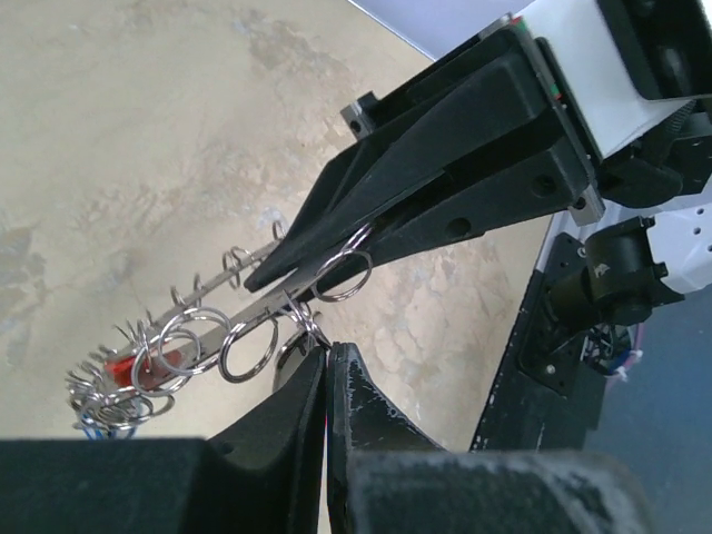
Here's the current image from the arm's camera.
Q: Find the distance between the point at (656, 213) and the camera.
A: 419 millimeters
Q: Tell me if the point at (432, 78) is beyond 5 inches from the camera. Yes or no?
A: yes
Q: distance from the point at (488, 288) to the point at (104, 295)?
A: 384 millimeters
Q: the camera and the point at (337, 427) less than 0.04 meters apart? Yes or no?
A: no
